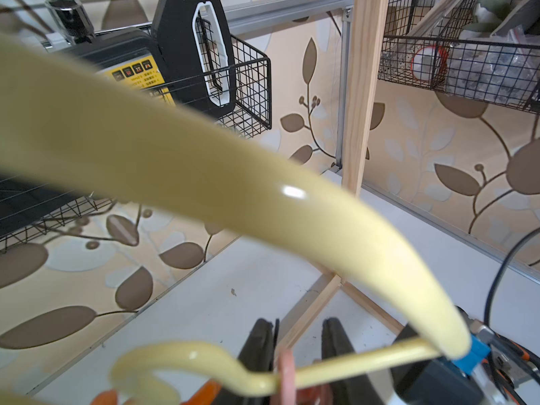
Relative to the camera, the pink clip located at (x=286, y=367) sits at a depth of 7 cm.
